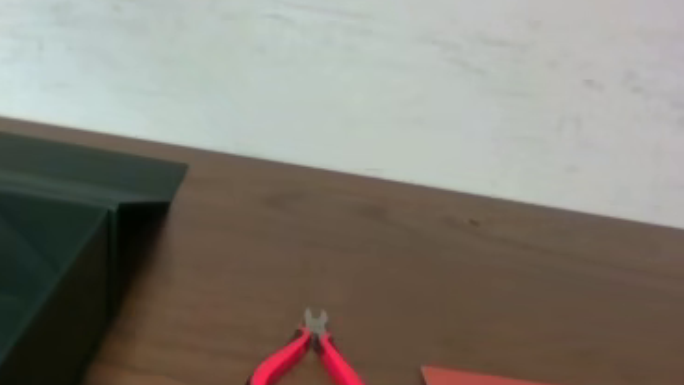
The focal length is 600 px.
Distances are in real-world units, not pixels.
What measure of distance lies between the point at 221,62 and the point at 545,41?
298mm

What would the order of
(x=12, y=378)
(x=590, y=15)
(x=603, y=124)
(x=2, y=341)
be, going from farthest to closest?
(x=603, y=124) → (x=590, y=15) → (x=2, y=341) → (x=12, y=378)

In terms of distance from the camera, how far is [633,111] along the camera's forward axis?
62.6 cm

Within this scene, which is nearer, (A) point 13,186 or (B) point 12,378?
(B) point 12,378

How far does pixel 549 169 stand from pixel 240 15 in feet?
1.126

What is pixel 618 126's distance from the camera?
632 millimetres

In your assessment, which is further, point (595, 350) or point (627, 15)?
point (627, 15)

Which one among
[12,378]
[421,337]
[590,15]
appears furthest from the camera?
[590,15]

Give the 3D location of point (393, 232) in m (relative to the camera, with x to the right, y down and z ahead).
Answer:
(0.043, 0.035, 0.538)

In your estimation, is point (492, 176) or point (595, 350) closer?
point (595, 350)

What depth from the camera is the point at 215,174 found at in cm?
56.1

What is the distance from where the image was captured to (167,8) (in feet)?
1.791

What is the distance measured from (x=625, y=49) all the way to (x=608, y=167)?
0.118 metres

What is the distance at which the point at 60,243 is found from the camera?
0.326 meters

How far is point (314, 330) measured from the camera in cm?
37.9

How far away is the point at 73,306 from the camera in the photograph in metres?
0.272

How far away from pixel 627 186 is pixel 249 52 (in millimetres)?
405

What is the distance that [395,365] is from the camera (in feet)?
1.237

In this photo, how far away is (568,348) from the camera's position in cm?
43.6

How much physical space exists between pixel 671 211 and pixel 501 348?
0.357 m

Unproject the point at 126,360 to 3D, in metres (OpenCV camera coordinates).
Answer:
(-0.122, 0.095, 0.323)

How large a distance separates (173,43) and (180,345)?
1.057 feet

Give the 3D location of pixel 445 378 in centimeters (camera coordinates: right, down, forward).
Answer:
(5.9, 10.9, 35.8)
